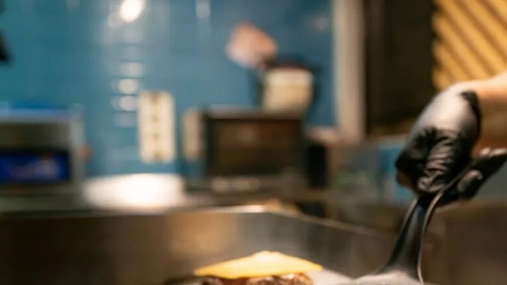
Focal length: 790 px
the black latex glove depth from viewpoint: 24.8 inches
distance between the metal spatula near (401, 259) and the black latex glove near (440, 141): 4.2 inches
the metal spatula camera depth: 23.1 inches
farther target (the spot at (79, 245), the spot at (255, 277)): The spot at (79, 245)
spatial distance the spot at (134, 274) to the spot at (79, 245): 2.3 inches
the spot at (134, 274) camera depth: 29.6 inches
